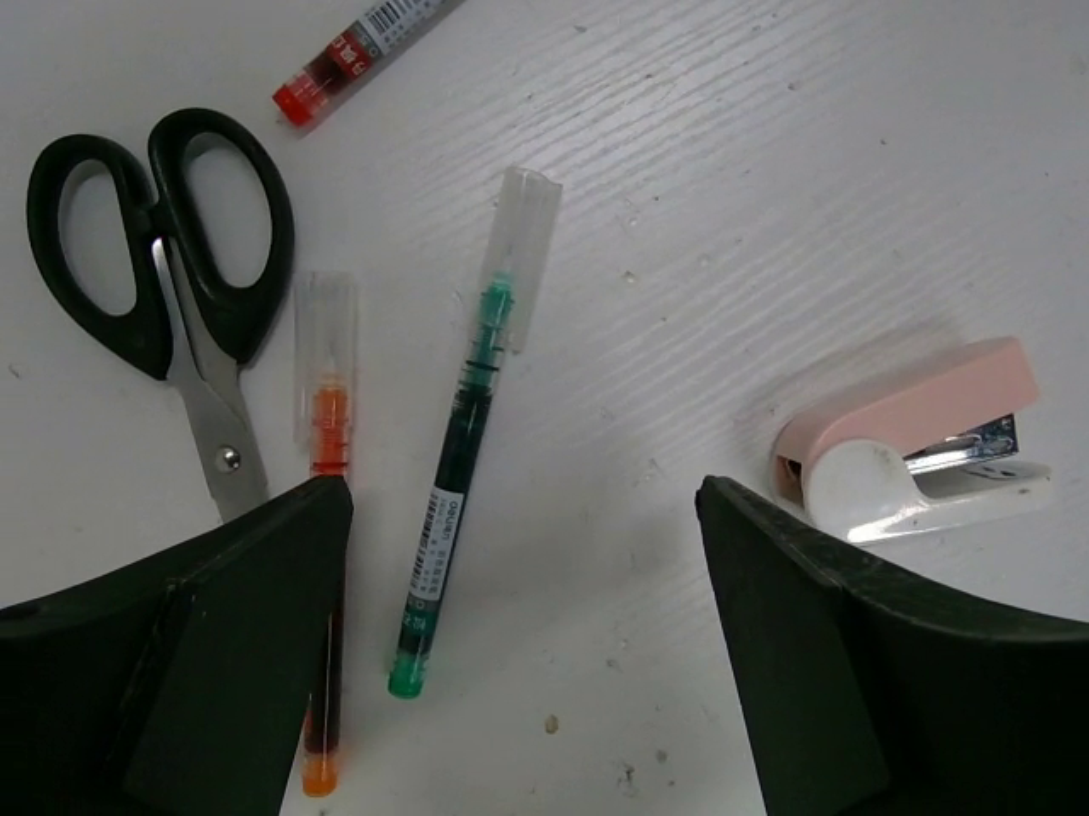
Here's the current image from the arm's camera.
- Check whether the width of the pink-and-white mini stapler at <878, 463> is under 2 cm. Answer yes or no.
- no
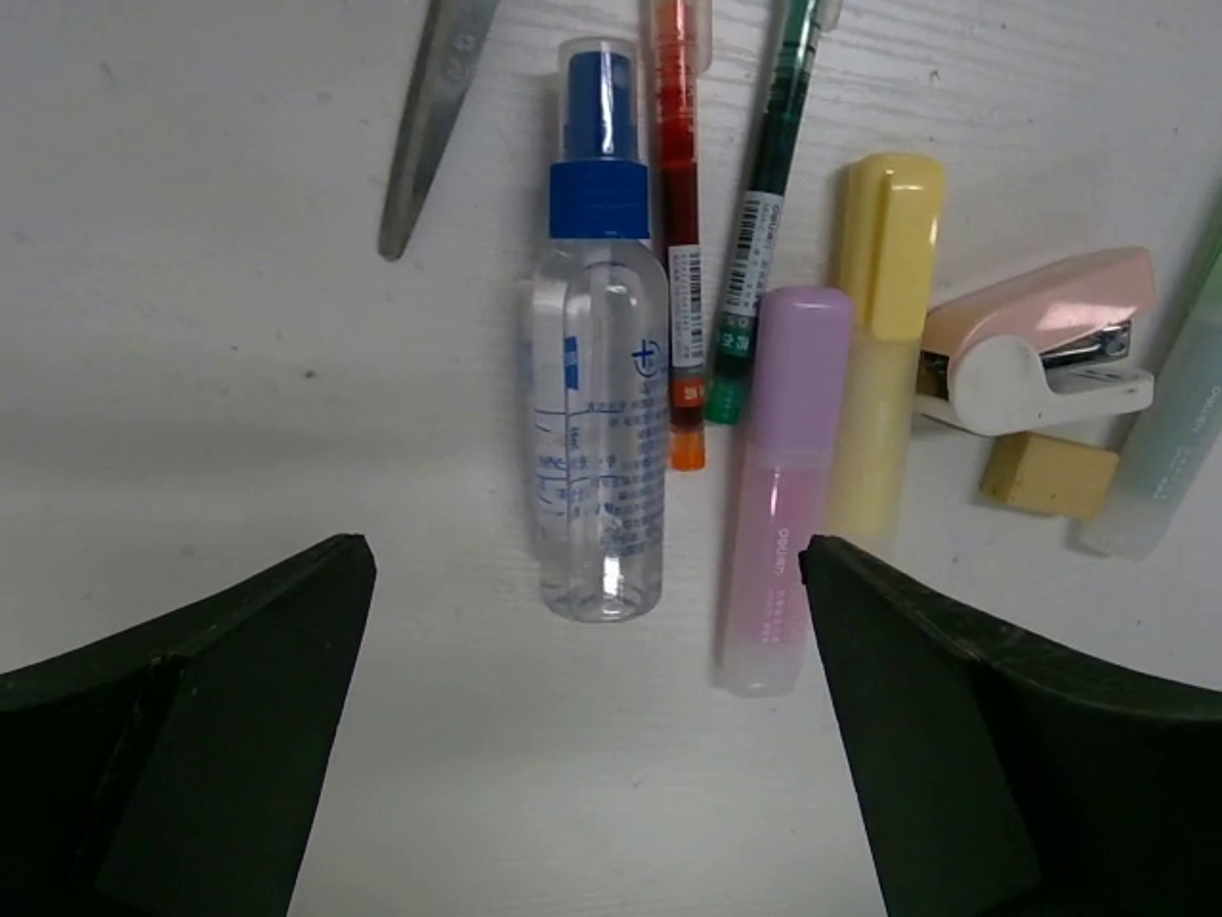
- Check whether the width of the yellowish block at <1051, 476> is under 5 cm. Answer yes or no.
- yes
